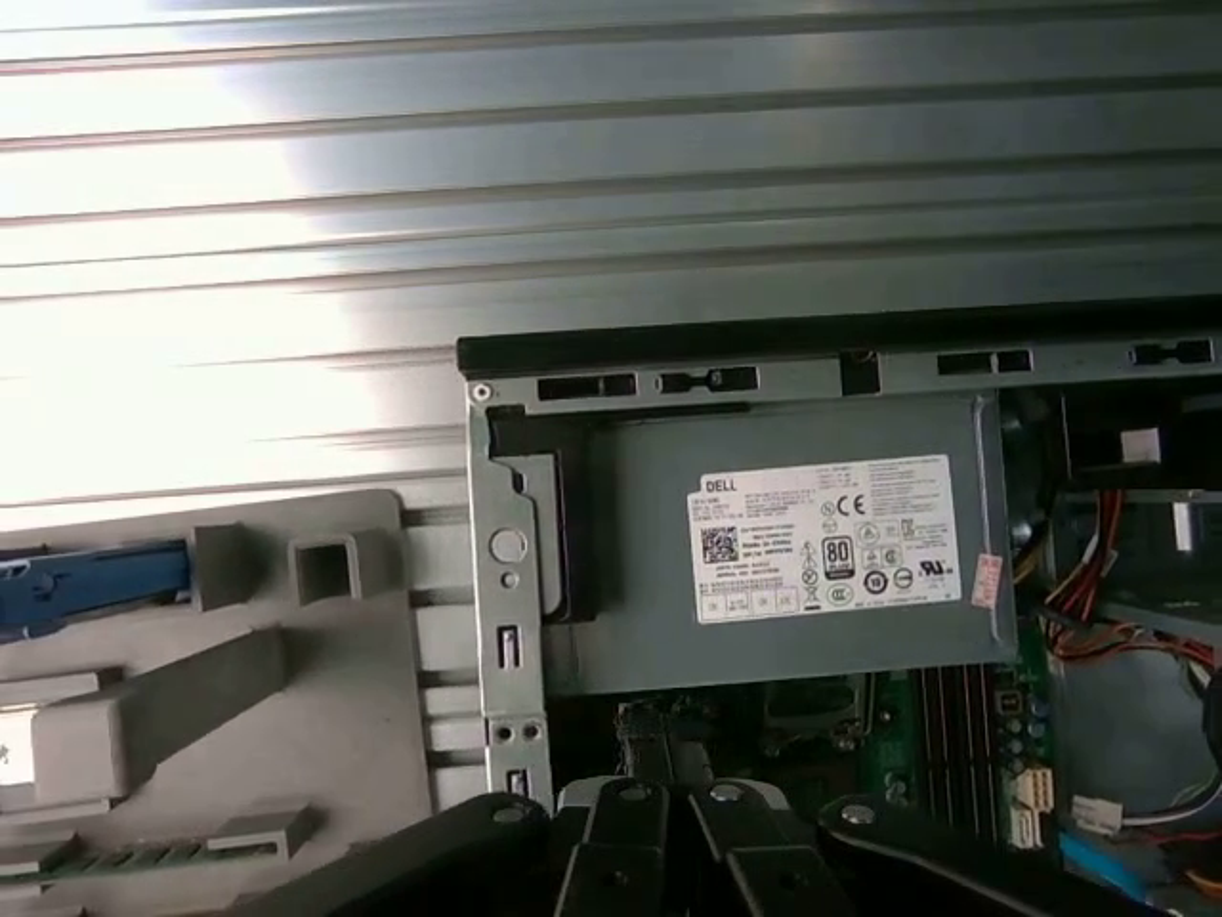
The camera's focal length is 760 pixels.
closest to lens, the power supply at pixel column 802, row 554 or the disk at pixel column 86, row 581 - The power supply
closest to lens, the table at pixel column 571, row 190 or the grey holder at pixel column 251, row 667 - The grey holder
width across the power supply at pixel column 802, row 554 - 7.8 centimeters
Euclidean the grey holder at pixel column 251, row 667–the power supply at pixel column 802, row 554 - 24.7 centimeters
